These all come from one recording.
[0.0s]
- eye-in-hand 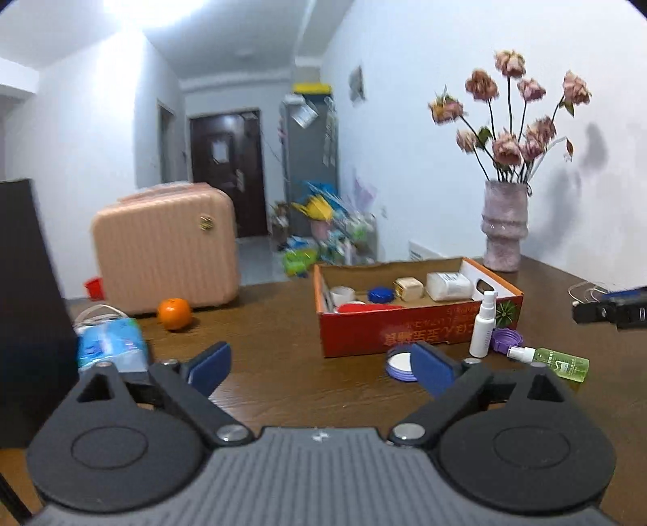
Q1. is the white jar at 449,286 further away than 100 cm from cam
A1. no

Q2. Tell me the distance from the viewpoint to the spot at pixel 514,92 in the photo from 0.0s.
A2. 72.5 cm

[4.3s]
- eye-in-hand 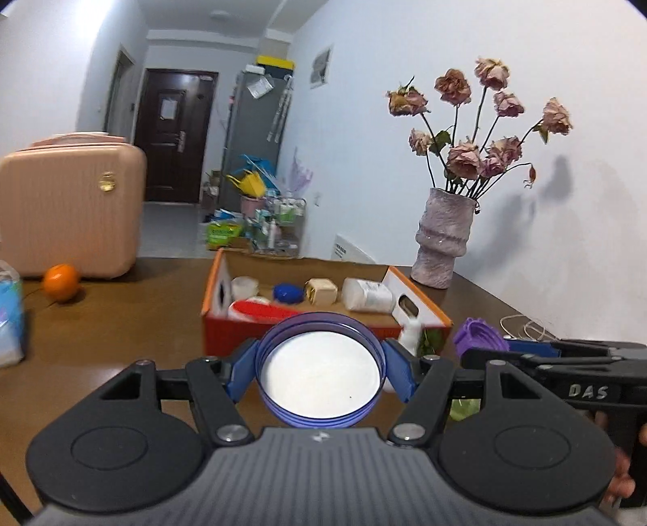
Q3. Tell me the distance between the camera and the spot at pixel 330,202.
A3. 183.1 cm

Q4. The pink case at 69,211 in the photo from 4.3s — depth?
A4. 35.9 cm

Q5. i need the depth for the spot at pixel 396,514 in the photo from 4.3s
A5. 3.6 cm

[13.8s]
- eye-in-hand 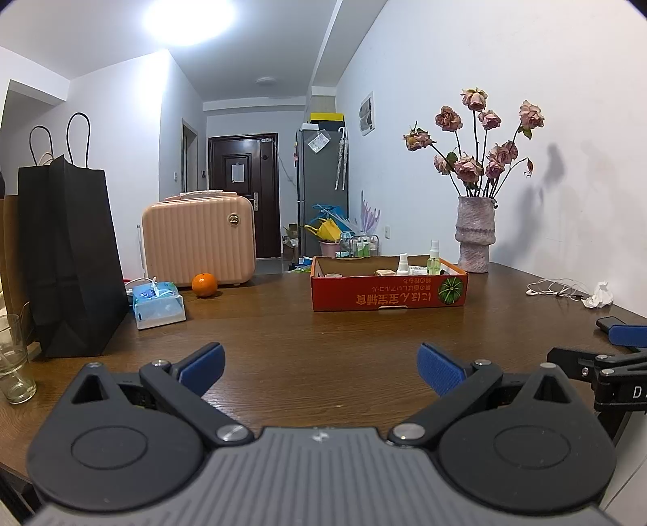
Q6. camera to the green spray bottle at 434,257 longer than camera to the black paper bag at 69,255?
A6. yes

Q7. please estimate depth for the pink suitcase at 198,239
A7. 73.0 cm

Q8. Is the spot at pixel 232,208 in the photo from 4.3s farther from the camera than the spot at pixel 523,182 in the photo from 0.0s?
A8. yes

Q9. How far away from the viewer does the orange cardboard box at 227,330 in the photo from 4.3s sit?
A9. 31.5 cm

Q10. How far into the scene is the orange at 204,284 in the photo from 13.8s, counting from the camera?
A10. 68.2 cm

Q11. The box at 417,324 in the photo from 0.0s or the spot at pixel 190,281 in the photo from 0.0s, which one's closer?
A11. the box at 417,324 in the photo from 0.0s

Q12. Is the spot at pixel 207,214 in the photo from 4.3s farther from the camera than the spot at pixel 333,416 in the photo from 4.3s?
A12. yes

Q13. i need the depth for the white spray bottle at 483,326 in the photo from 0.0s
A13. 36.4 cm

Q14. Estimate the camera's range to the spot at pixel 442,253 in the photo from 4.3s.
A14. 68.5 cm

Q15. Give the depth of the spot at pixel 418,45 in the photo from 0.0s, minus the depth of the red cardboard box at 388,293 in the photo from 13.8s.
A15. 61.3 cm

